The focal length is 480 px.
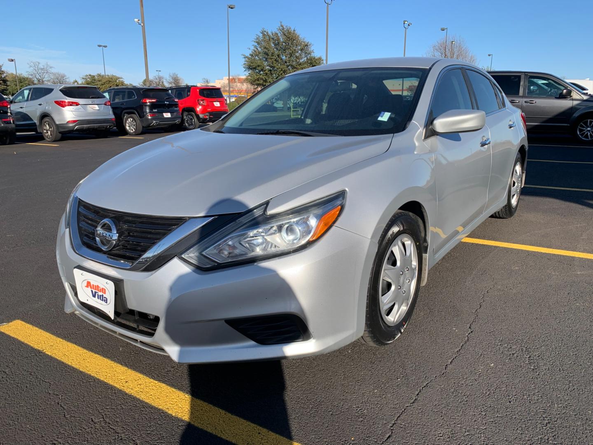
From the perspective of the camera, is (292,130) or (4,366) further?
(292,130)

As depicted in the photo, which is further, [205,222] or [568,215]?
[568,215]

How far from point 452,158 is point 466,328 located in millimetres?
1089

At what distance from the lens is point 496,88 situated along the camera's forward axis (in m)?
4.86

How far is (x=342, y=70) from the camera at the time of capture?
12.2ft

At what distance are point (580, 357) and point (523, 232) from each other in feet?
8.02

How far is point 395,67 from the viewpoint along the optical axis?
3.51 m

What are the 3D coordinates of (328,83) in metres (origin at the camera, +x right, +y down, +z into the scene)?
(0.24, -1.04, 3.59)

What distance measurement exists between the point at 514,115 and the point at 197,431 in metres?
4.38

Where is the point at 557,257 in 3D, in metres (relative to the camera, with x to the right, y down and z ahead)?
(2.24, 0.30, 4.09)

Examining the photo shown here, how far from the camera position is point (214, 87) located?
19.0 metres

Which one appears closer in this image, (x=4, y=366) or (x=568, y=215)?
(x=4, y=366)

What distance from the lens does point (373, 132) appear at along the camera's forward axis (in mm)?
2893

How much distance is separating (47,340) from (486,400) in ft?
8.02

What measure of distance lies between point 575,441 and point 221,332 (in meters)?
1.52

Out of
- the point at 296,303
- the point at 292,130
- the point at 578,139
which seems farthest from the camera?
the point at 578,139

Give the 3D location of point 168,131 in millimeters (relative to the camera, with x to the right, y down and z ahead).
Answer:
(-5207, -3686, 19391)

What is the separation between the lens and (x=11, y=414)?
220cm

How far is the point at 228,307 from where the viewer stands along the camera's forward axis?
200cm

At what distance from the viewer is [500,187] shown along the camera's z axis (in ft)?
14.4

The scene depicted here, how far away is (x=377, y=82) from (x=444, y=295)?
157cm

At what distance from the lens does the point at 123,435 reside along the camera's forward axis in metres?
2.06

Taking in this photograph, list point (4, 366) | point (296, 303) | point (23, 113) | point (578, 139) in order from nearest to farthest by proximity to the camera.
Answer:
point (296, 303)
point (4, 366)
point (578, 139)
point (23, 113)
